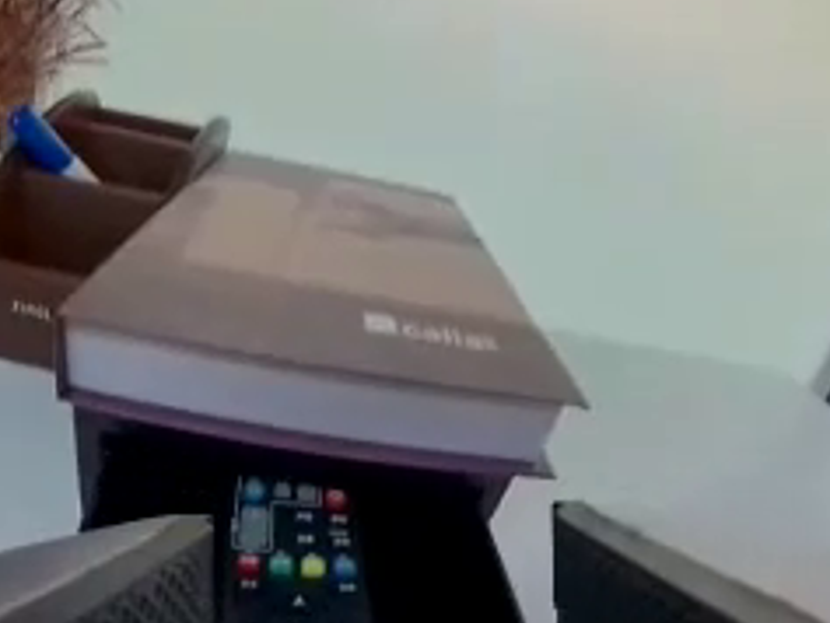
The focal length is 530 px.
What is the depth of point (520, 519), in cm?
25.3
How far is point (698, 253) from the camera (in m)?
0.853
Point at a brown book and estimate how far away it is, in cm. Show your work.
Position in the image: (316, 309)
Endpoints: (98, 268), (559, 354)
Apparent size = √((559 - 98)² + (354 - 268)²) = 469 px
Actual size ≈ 17.6 cm
Distance = focal length × actual size / apparent size = 530 × 17.6 / 469 = 19.9 cm
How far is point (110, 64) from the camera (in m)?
0.665
